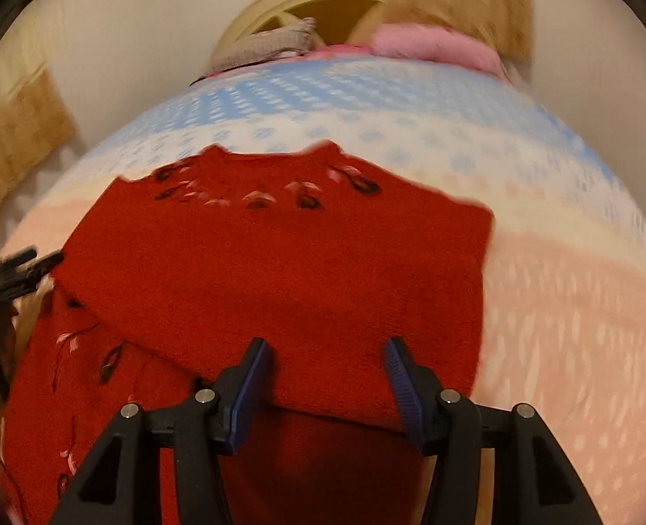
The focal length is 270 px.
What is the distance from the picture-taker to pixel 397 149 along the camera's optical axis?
0.868 feet

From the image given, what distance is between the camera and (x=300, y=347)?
0.123 m

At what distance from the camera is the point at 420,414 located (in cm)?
6.7

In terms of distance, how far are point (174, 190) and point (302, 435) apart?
0.264 m

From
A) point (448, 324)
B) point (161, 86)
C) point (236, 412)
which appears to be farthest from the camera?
point (161, 86)

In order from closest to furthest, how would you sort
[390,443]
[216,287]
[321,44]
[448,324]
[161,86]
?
[390,443]
[448,324]
[216,287]
[321,44]
[161,86]

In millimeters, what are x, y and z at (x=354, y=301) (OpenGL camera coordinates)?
(16, -20, -134)

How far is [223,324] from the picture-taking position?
0.134 m

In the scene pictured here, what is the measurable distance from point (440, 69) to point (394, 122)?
629 mm

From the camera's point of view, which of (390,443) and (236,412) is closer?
(236,412)

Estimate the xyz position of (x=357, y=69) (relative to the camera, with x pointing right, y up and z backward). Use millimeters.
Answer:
(98, 561, -633)

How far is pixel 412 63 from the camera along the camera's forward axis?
2.352ft

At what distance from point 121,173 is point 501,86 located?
1006mm

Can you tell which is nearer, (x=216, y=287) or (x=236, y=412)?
(x=236, y=412)

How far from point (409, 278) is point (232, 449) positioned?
117mm

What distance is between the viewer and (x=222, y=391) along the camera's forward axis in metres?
0.076

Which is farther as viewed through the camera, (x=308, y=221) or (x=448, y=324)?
(x=308, y=221)

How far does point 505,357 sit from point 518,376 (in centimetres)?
1.4

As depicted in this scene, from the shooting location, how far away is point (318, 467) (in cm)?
8.9

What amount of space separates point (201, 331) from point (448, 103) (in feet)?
1.624

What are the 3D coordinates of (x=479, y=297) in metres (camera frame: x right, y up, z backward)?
(0.082, -0.018, -0.124)

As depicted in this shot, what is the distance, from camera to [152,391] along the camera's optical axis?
11.3 centimetres

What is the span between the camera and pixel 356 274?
14.6 centimetres
